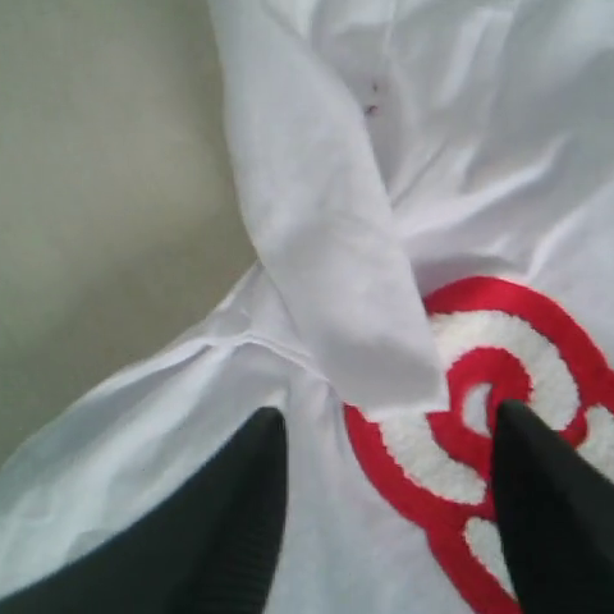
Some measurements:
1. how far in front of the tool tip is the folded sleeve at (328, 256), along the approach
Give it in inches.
4.7
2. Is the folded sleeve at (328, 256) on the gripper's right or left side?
left
